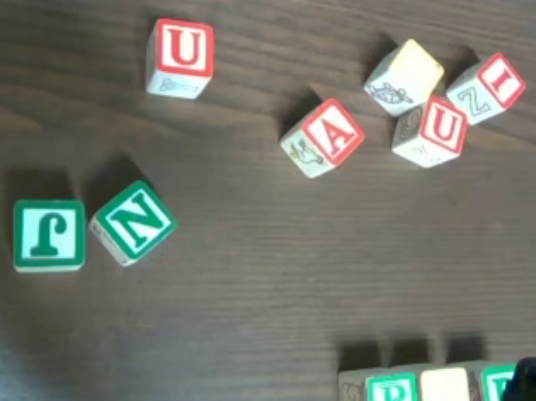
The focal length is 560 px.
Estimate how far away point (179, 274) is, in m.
0.292
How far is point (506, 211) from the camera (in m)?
0.372
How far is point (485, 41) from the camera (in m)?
0.398
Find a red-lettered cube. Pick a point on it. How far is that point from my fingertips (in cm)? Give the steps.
Where the fingertips would meet: at (227, 391), depth: about 9.5 cm
Red-lettered cube: at (324, 138), depth: about 30.2 cm
Forward = object depth - fingertip depth = 30.2 - 9.5 = 20.7 cm
Right of the fingertips: about 5.1 cm
Down from the fingertips: about -6.5 cm
Distance = sqrt(forward^2 + right^2 + down^2) = sqrt(20.7^2 + 5.1^2 + (-6.5)^2) = 22.3 cm
